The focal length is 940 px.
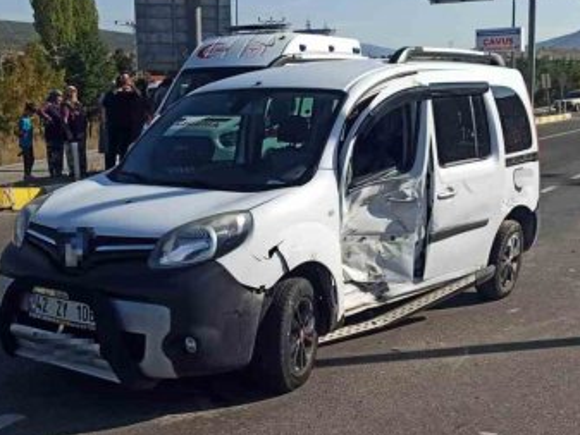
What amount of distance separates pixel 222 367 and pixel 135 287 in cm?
63

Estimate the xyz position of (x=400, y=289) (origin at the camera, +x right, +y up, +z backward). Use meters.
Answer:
(0.75, -0.49, -6.38)

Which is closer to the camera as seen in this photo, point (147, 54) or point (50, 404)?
point (50, 404)

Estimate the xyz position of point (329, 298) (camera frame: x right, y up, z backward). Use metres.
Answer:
(0.24, -0.49, -5.65)

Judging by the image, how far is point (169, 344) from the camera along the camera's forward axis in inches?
191

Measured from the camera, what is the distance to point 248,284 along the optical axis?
5.03 meters

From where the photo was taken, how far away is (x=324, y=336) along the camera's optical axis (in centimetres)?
576

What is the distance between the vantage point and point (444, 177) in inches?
263

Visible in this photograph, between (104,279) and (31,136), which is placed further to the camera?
(31,136)

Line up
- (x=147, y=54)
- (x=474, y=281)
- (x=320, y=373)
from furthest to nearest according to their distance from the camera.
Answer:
(x=147, y=54)
(x=474, y=281)
(x=320, y=373)

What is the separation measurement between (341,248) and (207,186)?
2.96ft

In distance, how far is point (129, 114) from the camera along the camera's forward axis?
14.8 meters

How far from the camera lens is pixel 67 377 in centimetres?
580

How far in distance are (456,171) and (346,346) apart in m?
1.54

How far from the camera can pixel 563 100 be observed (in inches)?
2437

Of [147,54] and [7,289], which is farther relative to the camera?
[147,54]

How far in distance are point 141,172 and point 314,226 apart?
1.38 m

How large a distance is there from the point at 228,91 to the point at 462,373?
2511mm

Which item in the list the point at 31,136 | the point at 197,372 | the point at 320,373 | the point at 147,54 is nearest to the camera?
the point at 197,372

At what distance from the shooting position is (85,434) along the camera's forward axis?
4.87 metres

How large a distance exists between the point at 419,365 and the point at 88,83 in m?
65.7

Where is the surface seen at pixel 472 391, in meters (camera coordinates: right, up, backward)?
(1.08, -1.03, -5.51)

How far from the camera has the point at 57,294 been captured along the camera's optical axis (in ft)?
17.0
